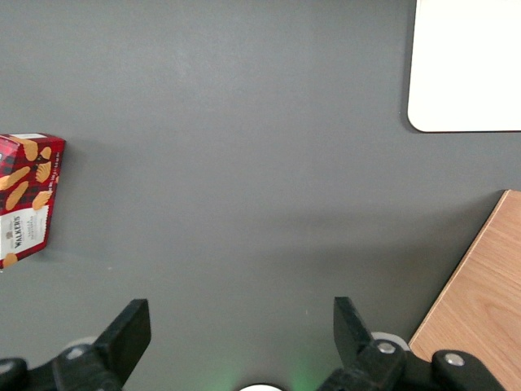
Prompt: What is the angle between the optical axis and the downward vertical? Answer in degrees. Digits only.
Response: 12

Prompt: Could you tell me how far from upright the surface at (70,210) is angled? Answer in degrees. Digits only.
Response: 90

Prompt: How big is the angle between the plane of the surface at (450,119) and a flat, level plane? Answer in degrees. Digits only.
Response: 1

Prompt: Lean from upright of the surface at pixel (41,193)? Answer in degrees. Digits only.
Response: 9

